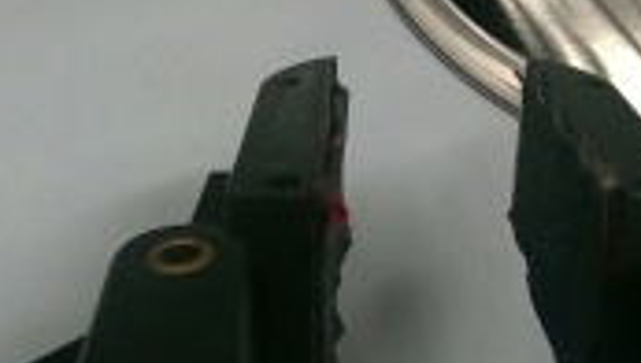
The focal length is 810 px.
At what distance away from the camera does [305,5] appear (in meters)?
0.159

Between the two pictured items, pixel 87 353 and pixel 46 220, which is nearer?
pixel 87 353

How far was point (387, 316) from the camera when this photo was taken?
124mm

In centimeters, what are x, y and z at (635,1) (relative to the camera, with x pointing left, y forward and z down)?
(-6.4, 15.8, -3.7)

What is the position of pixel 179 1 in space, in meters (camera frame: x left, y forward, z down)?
(0.028, 0.157, -0.036)

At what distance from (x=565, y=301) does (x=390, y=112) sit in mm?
69

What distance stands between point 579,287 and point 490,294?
4.9 cm

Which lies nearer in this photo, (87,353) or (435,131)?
(87,353)

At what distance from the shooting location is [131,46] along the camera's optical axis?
0.150 meters

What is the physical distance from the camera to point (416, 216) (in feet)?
0.438

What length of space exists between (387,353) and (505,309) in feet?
0.066

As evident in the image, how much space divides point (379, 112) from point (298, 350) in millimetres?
74

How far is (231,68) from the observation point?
0.149 metres

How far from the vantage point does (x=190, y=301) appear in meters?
0.067

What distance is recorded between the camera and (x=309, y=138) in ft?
0.271

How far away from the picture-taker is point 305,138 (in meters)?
0.083

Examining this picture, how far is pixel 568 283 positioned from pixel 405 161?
61 mm

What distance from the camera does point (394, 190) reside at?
0.446 ft

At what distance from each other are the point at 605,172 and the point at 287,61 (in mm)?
87

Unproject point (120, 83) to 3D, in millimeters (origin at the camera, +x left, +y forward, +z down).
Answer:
(36, 145, -18)
